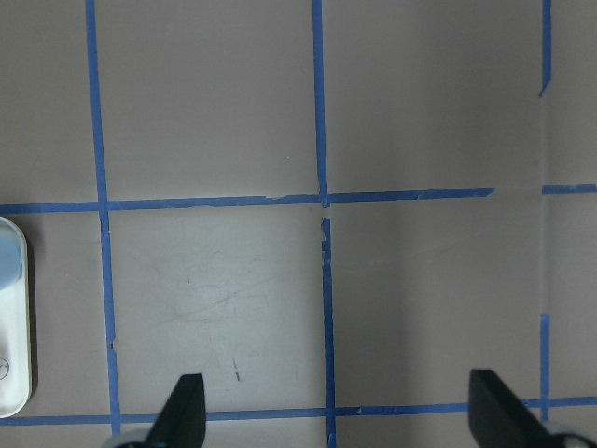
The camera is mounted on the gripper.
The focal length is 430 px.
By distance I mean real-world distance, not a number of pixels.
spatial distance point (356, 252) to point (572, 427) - 0.32 m
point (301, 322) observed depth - 0.47 m
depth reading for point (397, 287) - 0.47 m
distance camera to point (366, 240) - 0.47 m
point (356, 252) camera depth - 0.47 m
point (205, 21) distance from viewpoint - 0.45 m
